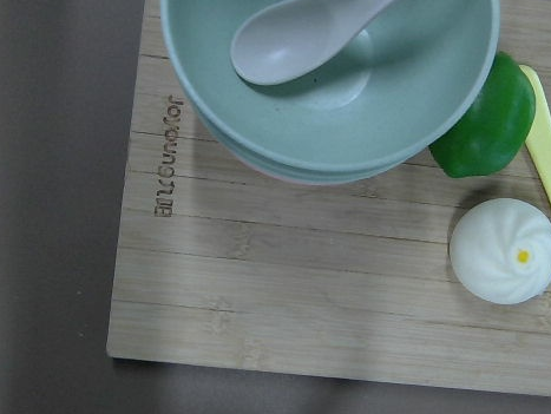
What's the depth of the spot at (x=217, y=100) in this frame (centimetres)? Approx. 23.6 cm
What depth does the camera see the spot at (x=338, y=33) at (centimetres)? Approx. 24.5 cm
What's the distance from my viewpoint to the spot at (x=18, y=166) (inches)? Approx. 13.2 in
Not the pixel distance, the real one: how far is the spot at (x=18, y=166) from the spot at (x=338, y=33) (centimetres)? Approx. 21.2 cm
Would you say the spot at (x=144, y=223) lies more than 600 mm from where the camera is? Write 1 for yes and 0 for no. 0
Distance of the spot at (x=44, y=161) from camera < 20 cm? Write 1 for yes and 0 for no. 0
